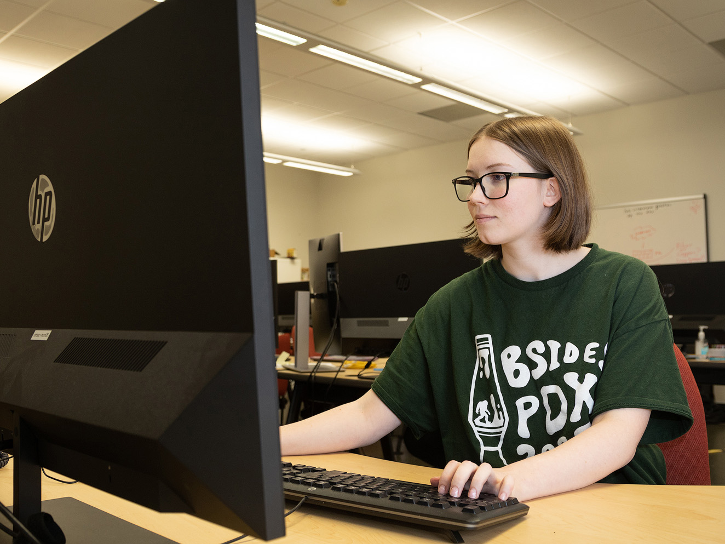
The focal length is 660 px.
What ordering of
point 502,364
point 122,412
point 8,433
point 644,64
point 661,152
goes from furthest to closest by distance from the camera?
point 661,152 > point 644,64 > point 502,364 > point 8,433 > point 122,412

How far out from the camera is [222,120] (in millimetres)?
415

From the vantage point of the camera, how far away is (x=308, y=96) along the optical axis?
590 centimetres

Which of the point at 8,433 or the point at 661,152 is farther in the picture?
the point at 661,152

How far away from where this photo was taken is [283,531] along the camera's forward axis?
407mm

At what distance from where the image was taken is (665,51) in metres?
5.17

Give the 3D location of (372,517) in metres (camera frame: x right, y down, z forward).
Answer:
(0.01, 0.28, 0.75)

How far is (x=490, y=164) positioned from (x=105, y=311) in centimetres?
80

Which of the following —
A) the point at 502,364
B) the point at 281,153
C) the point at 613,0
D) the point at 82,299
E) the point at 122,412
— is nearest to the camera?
the point at 122,412

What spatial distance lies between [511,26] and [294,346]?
2.94 m

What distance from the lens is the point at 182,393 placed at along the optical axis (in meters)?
0.43

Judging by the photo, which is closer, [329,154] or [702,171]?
[702,171]

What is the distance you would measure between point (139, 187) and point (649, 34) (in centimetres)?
509

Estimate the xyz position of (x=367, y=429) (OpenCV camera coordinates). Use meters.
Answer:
(0.01, 0.27, 1.11)

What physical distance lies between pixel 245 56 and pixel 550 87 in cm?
594

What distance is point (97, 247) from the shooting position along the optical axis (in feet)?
1.77

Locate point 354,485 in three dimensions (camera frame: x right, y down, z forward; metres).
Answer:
(-0.01, 0.26, 0.79)

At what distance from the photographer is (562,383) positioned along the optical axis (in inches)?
42.6

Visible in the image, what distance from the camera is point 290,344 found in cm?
369

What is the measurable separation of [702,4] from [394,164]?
4366mm

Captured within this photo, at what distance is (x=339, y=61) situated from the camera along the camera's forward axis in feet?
14.9

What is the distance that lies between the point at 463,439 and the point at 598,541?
1.56ft

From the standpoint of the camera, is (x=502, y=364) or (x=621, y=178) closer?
(x=502, y=364)
